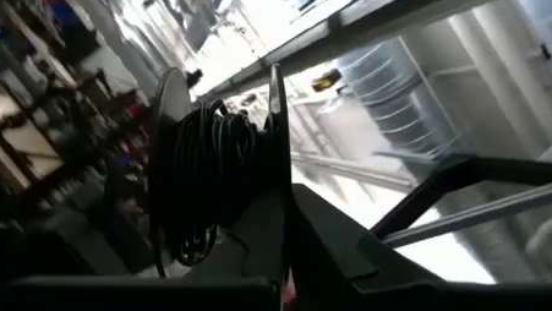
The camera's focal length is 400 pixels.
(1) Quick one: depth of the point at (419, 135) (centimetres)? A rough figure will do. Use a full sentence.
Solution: Relative to the camera, the point at (419, 135) sits at a depth of 268 centimetres.
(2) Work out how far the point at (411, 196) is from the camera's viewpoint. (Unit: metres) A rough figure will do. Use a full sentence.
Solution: In camera coordinates, the point at (411, 196) has a depth of 0.76 metres.
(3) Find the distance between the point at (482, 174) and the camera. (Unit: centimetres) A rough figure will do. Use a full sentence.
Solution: The point at (482, 174) is at a depth of 72 centimetres.
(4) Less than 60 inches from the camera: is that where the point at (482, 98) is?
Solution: No.
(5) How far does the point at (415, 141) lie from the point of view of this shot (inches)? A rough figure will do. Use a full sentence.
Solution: The distance between the lens and the point at (415, 141) is 107 inches.
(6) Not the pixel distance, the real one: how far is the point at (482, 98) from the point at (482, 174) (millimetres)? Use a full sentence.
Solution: The point at (482, 98) and the point at (482, 174) are 1990 millimetres apart.
